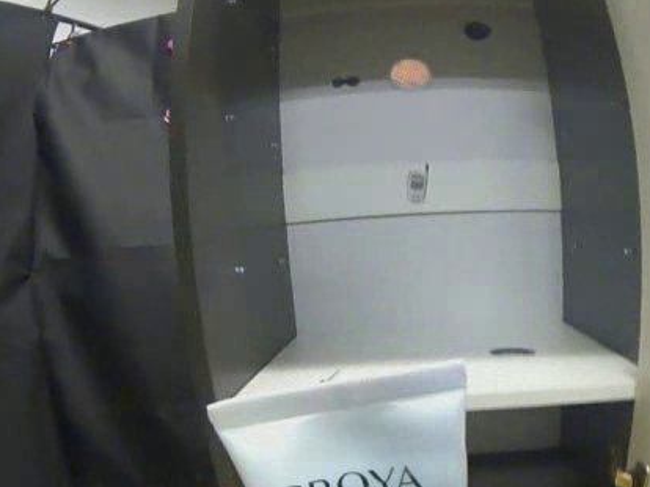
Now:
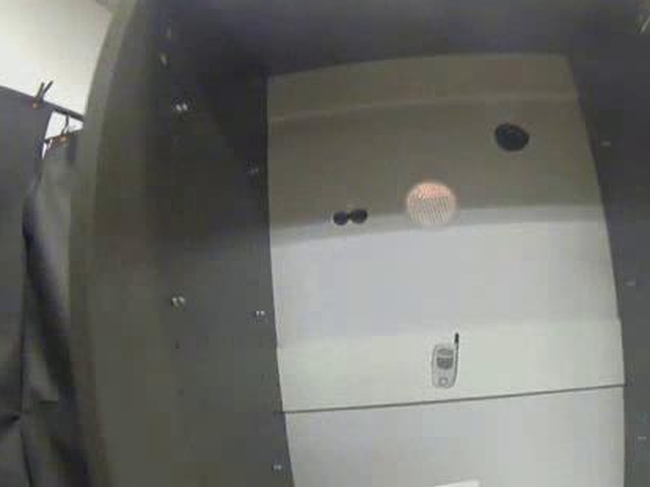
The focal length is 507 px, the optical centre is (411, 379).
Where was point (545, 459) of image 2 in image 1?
[494, 267]
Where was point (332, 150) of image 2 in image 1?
[332, 35]
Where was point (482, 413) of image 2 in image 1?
[446, 224]
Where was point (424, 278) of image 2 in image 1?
[402, 128]
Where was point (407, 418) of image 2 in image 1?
[385, 227]
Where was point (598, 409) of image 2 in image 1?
[540, 225]
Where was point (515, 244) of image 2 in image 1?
[474, 105]
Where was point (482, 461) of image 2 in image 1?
[446, 259]
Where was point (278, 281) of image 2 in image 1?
[285, 127]
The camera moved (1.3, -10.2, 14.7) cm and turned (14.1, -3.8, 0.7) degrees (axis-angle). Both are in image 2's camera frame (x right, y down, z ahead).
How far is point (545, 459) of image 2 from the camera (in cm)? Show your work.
In image 1: (494, 267)
Lens distortion: too large to triangulate
Depth by eye: about 49.3 cm
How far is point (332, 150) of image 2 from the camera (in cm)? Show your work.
In image 1: (332, 35)
Lens distortion: too large to triangulate
Depth by eye: about 48.7 cm
